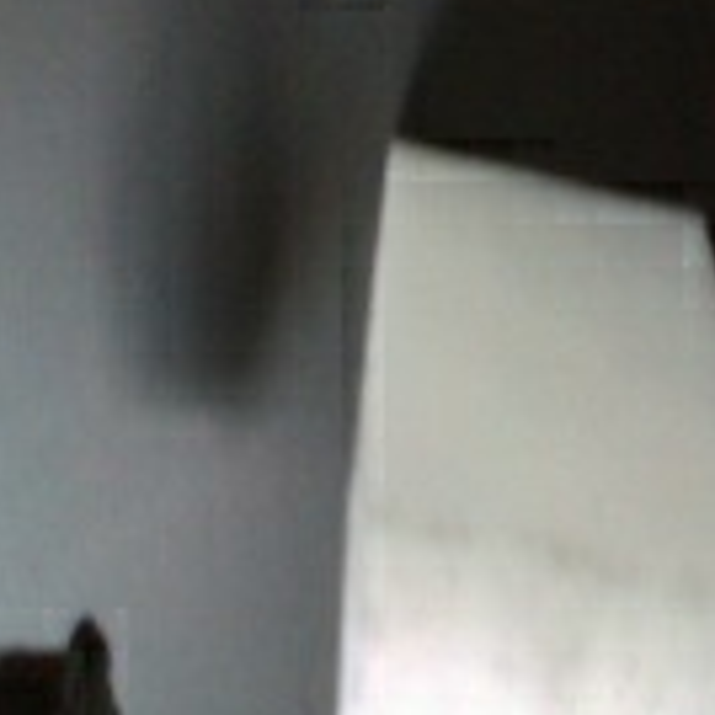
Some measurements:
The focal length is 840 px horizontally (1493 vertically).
Input: Tell me how far into the scene the spot at [498, 280] sits, measured from the camera. [cm]
Output: 7.3 centimetres
Input: is the spot at [141, 514] nearer to camera compared to the spot at [402, 690]
(Y/N)
Output: N
Input: What is the distance between the camera and the spot at [605, 472]? [cm]
Output: 6.9 centimetres
Input: Tell me the distance between the camera and the spot at [61, 541]. [cm]
Output: 10.5 centimetres
Input: what is distance of the spot at [8, 626] to the camera
[cm]
Output: 11.0 centimetres
Input: From where this photo was taken, how far away is the spot at [152, 114]? [cm]
Output: 8.5 centimetres
